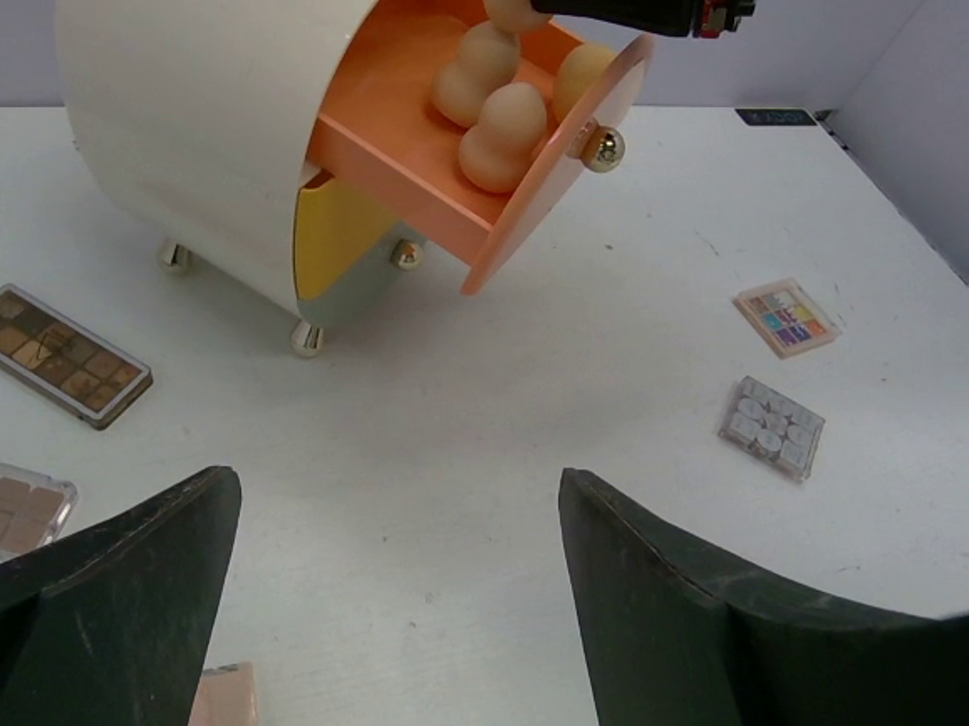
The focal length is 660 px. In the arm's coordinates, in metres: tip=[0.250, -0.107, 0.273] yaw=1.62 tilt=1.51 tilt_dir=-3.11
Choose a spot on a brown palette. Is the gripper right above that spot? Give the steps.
Brown palette: at (69, 364)
Spot straight below the gripper: (319, 711)
Gap right in the picture ≈ -0.186 m
Gap up in the picture ≈ 0.203 m
Picture right, in the arm's axes = (cos(yaw), sin(yaw)) = (cos(1.62), sin(1.62)) = (-0.049, 0.999)
Picture up, in the arm's axes = (-sin(yaw), cos(yaw)) = (-0.999, -0.049)
Move = gap right × picture right + gap up × picture up = -0.186 × (-0.049, 0.999) + 0.203 × (-0.999, -0.049) = (-0.194, -0.196) m
Target = tip + move = (0.250, -0.107) + (-0.194, -0.196) = (0.056, -0.303) m
Length of the move = √((-0.194)² + (-0.196)²) = 0.276 m
Lined up (within 0.02 m)? 0.276 ≥ 0.02, so no
